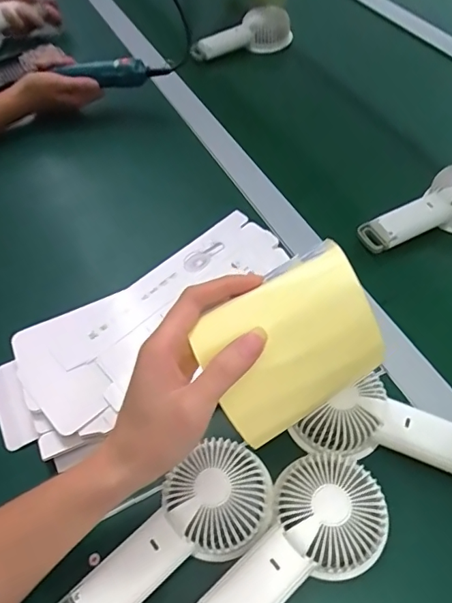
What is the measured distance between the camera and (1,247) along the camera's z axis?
75.3cm

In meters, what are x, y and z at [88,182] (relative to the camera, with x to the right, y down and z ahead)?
(-0.223, -0.193, 0.761)

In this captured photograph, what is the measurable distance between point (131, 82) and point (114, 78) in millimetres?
24

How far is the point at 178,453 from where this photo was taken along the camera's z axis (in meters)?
0.30

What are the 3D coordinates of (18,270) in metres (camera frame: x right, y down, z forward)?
(-0.355, -0.053, 0.802)

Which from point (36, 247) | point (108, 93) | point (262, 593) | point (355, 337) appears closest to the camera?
point (355, 337)

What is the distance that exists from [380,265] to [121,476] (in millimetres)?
355

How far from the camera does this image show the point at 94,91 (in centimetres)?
70.7

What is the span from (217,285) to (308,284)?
59 mm

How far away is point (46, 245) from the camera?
81.5cm

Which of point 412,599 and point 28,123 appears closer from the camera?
point 412,599

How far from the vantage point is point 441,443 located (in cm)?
38.2

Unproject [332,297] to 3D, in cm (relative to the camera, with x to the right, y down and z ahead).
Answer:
(6.5, -0.2, 29.1)

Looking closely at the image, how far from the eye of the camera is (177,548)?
13.71 inches

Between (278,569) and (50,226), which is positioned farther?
(50,226)

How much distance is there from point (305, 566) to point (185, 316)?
0.652 ft

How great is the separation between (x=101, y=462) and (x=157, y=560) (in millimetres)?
98

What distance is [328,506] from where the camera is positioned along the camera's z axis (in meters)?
0.35

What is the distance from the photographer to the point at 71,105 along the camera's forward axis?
73.1cm

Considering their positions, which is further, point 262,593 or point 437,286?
point 437,286

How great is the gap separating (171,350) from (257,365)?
0.184 feet

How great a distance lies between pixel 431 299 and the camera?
0.49m

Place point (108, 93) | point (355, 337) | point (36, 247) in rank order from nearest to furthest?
point (355, 337) → point (108, 93) → point (36, 247)
